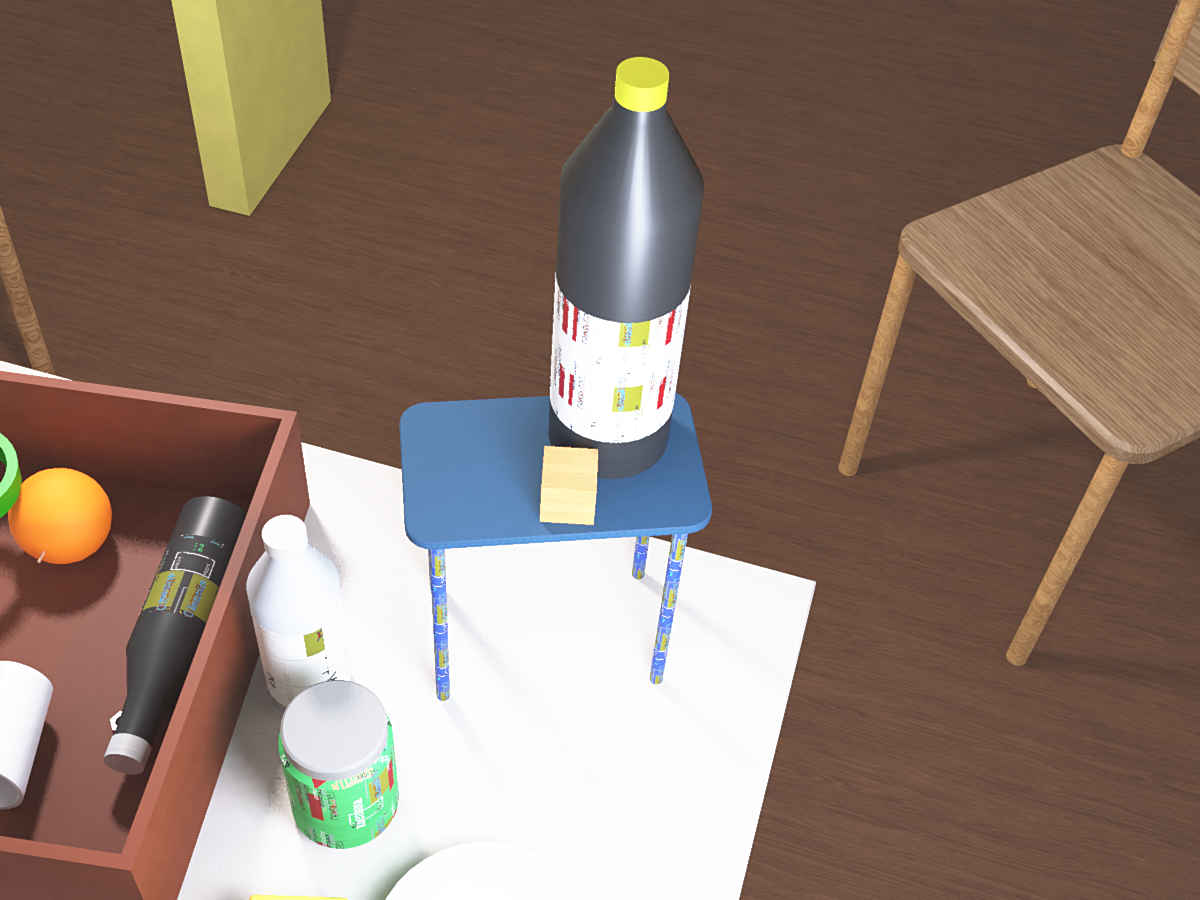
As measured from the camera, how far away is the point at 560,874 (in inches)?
41.11

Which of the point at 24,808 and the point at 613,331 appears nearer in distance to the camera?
the point at 613,331

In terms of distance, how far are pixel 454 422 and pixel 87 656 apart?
370 millimetres

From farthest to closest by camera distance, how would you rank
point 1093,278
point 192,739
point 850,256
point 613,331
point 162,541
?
1. point 850,256
2. point 1093,278
3. point 162,541
4. point 192,739
5. point 613,331

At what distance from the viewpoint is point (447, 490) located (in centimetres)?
102.7

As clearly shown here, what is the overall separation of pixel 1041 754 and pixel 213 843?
120.1cm

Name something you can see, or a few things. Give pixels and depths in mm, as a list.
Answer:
- bottle [296,613]: 1042 mm
- cube [569,485]: 988 mm

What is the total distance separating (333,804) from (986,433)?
150.1 cm

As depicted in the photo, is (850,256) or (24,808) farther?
(850,256)

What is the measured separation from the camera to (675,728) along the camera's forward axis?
1164 mm

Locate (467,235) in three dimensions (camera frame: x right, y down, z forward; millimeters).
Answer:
(-226, -365, 2500)

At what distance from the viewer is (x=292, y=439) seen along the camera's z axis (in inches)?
47.05

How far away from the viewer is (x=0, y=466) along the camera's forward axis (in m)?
1.29

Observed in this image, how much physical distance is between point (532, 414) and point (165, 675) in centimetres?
34.3

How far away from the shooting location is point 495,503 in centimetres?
102.2

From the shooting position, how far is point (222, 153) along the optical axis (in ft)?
7.89

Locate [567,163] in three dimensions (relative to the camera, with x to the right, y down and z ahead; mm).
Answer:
(-20, -174, 891)

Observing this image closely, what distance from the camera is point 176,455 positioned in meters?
1.25
